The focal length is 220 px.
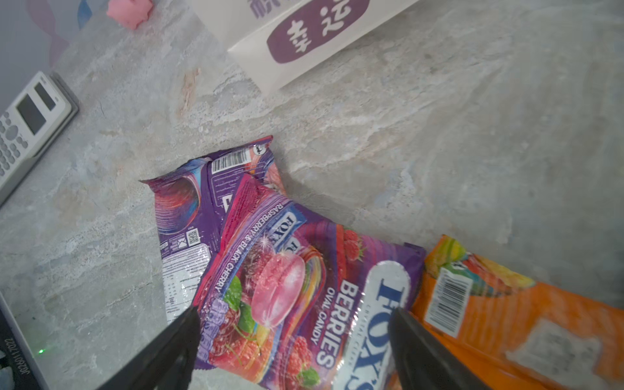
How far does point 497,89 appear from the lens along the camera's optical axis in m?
0.184

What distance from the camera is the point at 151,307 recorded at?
21.0 centimetres

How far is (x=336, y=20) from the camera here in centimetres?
15.7

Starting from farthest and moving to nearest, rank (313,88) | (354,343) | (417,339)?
1. (313,88)
2. (354,343)
3. (417,339)

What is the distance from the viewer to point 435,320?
144 millimetres

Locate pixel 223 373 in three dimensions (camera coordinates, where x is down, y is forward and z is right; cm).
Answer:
(14.3, 18.8, -6.4)

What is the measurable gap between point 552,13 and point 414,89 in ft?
0.413

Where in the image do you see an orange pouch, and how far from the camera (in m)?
(523, 320), 0.132 m

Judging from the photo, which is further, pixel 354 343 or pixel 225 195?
pixel 225 195

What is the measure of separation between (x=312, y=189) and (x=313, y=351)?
115 mm

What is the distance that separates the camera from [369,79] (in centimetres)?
20.6

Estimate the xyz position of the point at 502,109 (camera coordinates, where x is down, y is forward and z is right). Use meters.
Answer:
(-0.066, 0.181, 0.169)

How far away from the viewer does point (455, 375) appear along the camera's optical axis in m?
0.065

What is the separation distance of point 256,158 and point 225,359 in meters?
0.142

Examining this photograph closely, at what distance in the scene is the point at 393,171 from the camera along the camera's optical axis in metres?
0.186

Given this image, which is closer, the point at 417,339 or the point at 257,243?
the point at 417,339

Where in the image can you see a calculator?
(27, 124)

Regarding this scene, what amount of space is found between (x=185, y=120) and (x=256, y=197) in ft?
0.442

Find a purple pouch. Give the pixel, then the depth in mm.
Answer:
(182,216), 190 mm

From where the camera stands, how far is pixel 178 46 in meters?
0.256
